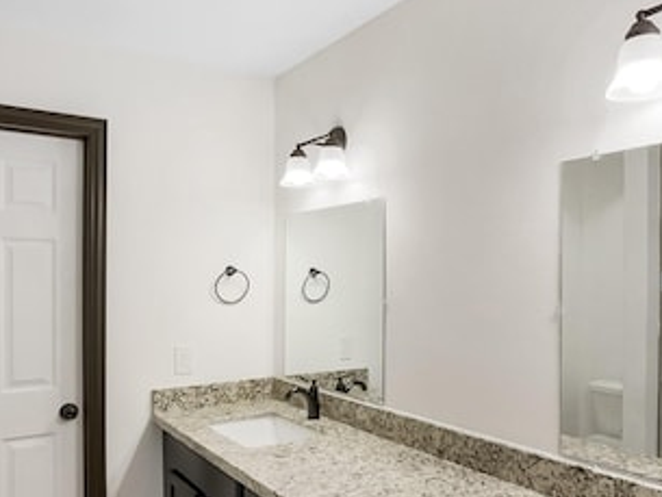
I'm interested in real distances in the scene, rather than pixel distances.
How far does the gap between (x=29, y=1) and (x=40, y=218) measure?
79cm

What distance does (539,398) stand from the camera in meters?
1.60

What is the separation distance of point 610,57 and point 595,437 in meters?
0.95

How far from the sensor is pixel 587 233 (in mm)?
1535

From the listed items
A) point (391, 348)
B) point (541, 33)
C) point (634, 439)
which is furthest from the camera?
point (391, 348)

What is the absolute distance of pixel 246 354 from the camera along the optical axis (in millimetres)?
2861

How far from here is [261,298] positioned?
2936mm

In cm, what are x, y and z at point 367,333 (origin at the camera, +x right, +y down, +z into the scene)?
(15, 34, 230)

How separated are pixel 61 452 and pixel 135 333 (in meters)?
0.57

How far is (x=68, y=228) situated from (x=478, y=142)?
1.70m

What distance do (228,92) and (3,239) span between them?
1.18 metres

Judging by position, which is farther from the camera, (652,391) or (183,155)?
(183,155)

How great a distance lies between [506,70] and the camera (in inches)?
69.6

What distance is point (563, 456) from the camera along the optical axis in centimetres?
150

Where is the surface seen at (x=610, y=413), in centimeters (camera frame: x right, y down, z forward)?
(71, 42, 143)

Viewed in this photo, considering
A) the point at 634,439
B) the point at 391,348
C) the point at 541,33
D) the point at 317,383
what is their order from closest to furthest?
the point at 634,439 → the point at 541,33 → the point at 391,348 → the point at 317,383

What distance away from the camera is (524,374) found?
165cm

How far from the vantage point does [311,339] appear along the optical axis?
266 centimetres

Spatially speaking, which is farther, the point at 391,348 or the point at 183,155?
the point at 183,155

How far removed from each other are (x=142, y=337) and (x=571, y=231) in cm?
185

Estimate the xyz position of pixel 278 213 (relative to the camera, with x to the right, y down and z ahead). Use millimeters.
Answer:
(-246, -153, 2971)

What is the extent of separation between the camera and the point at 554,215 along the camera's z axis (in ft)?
5.28

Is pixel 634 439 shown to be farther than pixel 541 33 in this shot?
No
